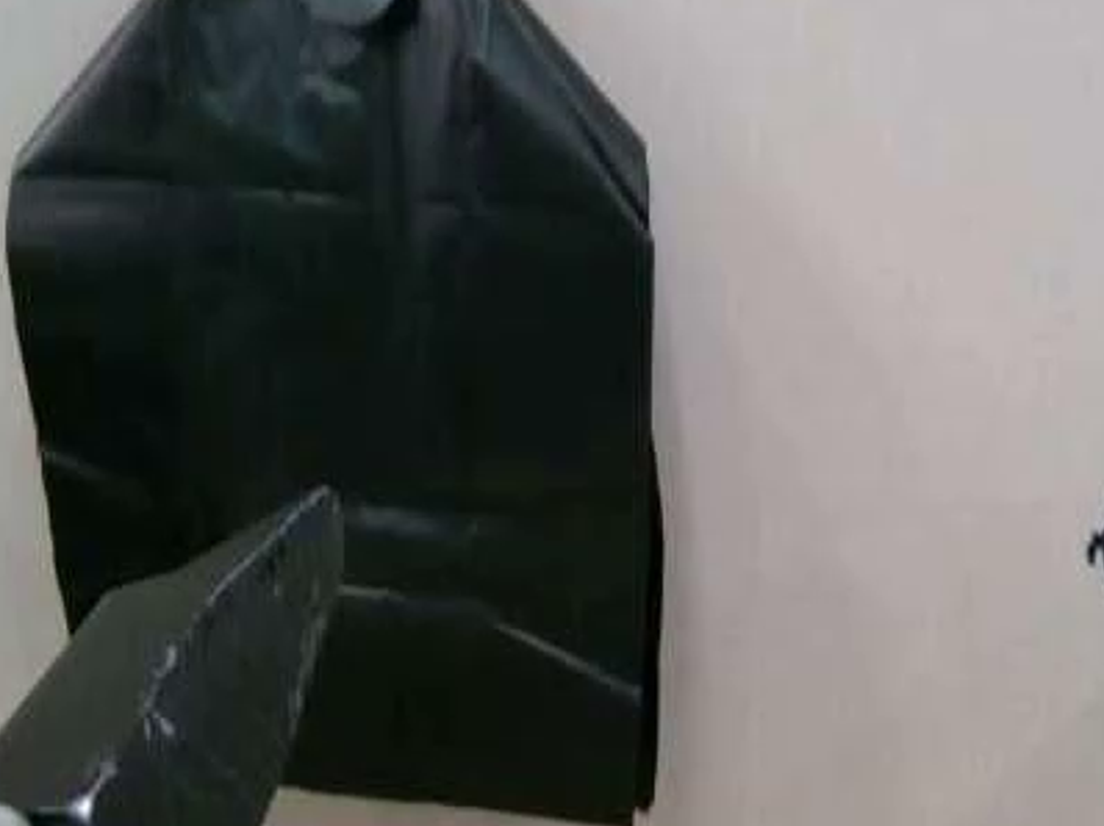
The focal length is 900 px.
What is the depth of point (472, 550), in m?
0.440
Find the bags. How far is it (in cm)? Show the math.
Location: (342, 386)
Opposite edges: (20, 343), (649, 323)
Apparent size = √((649 - 20)² + (343 - 323)²) = 629 px
Physical size ≈ 30.0 cm
Depth = focal length × physical size / apparent size = 900 × 30.0 / 629 = 42.9 cm
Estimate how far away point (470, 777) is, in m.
0.467
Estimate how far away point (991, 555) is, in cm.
51.4
